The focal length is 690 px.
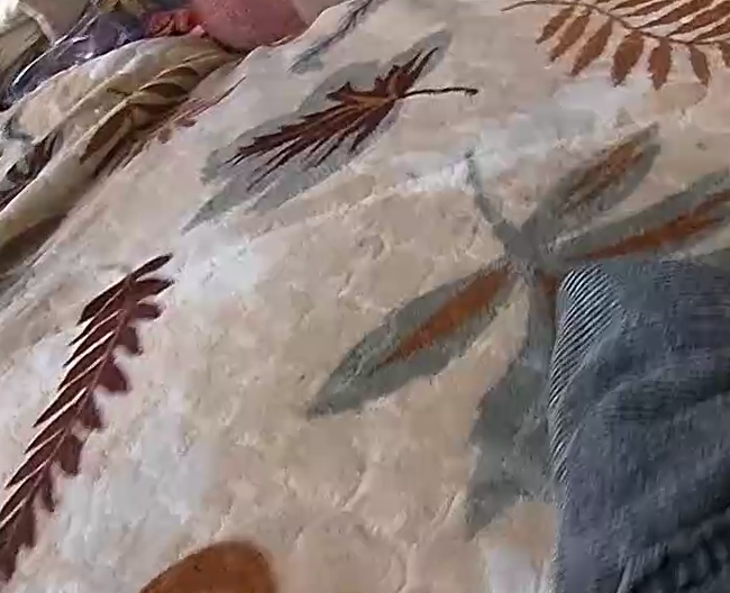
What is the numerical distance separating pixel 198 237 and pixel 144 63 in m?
0.329

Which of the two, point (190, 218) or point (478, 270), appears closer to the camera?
point (478, 270)

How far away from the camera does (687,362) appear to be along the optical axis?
0.109 m

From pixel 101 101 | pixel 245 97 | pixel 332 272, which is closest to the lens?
pixel 332 272

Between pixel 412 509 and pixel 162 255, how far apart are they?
0.210 m

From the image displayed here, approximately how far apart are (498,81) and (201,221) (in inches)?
6.02

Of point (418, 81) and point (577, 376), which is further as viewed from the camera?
point (418, 81)

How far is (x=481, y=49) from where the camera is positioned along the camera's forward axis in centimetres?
34.0

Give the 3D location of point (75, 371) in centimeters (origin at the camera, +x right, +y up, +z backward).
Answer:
(-13.1, -2.7, -29.4)

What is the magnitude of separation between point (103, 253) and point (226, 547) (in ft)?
0.771

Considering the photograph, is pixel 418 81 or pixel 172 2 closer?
pixel 418 81

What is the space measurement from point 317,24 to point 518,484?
0.450 meters

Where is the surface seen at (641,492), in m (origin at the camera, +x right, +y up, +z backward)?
(0.042, -0.028, -0.095)

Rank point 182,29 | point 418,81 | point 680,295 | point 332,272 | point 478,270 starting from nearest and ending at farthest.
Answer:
point 680,295 → point 478,270 → point 332,272 → point 418,81 → point 182,29

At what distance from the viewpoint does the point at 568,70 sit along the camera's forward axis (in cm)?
29.0

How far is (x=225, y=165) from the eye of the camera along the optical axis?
37.5 cm

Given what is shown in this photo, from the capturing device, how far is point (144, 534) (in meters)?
0.201

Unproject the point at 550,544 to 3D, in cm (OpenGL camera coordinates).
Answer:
(4.2, -5.4, -14.2)

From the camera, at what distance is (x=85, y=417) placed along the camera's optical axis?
0.871 ft

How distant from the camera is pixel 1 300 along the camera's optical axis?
0.401 m

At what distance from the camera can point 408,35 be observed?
39.7cm

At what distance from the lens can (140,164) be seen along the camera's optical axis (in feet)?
1.480

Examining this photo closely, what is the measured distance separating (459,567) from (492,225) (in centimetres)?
12.3
